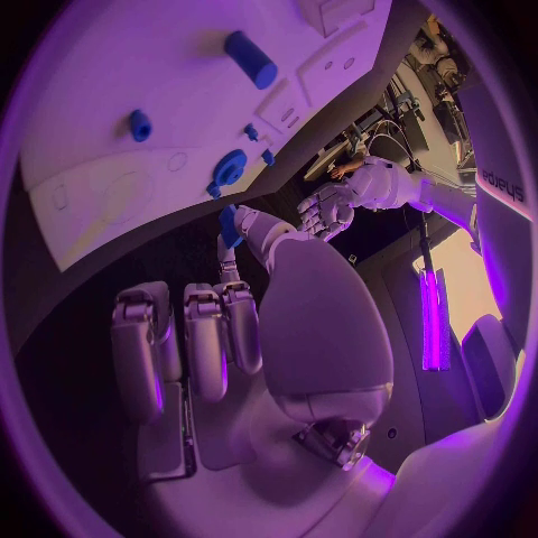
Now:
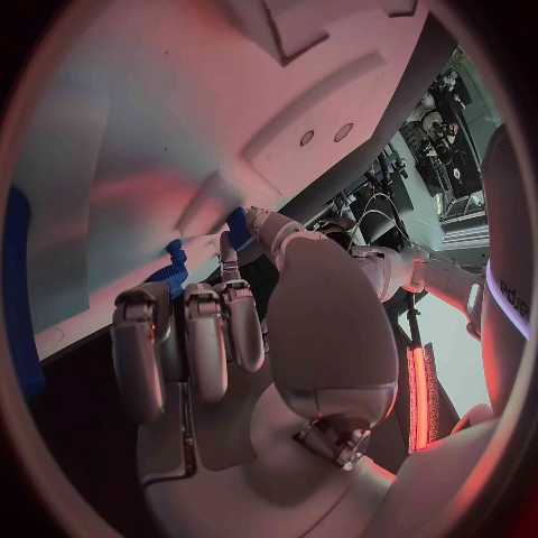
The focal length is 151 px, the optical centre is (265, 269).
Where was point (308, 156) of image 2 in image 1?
[328, 78]
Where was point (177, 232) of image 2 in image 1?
[253, 116]
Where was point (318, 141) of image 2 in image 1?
[334, 69]
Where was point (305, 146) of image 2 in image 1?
[326, 71]
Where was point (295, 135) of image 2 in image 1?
[322, 64]
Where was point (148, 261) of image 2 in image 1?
[231, 136]
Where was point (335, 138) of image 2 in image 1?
[344, 67]
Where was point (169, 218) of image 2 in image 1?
[256, 102]
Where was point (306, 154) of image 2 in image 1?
[327, 76]
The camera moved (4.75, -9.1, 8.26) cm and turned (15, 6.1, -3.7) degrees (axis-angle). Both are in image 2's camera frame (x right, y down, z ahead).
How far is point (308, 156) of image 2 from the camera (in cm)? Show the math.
In image 1: (328, 78)
Lens distortion: too large to triangulate
Depth ≈ 12.1 cm
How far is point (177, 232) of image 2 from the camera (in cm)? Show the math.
In image 1: (253, 116)
Lens distortion: too large to triangulate
Depth ≈ 11.1 cm
